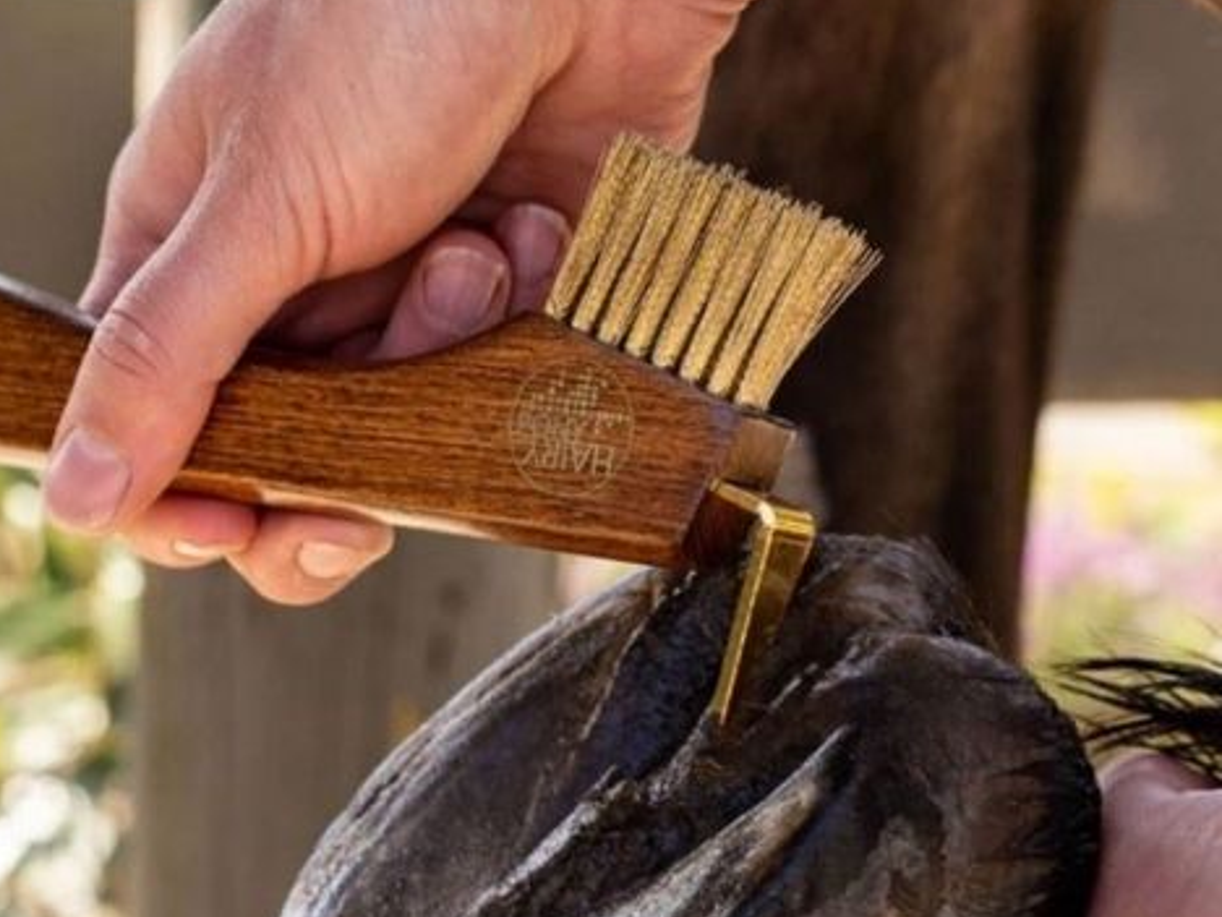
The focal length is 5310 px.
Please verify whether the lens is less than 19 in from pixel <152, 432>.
No
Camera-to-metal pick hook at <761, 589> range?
31.0 in
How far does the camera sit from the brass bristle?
32.6 in
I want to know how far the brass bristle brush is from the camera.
32.5 in
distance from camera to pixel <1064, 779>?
29.7 in
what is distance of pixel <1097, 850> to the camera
29.9 in
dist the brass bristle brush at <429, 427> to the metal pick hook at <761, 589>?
2.6 in
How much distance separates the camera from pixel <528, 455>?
32.2 in
